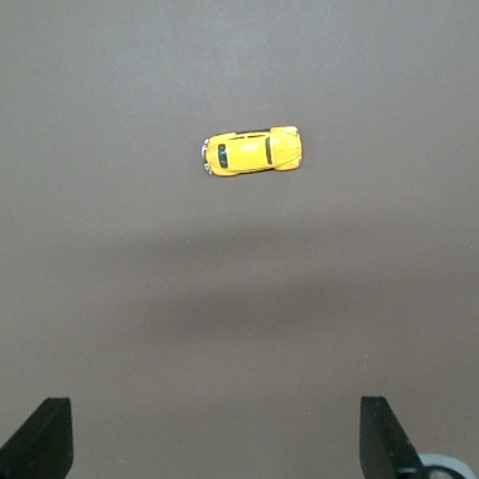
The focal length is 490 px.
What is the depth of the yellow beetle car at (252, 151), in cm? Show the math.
Physical size ≈ 10.8 cm
Opposite edges: (203, 158), (301, 146)
Size in the image = sqrt((301 - 203)^2 + (158 - 146)^2) = 99 px
Depth = focal length * physical size / size in the image = 490 * 10.8 / 99 = 53.5 cm
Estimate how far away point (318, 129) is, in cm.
55.2
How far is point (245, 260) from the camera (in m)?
0.580
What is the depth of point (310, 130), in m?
0.552
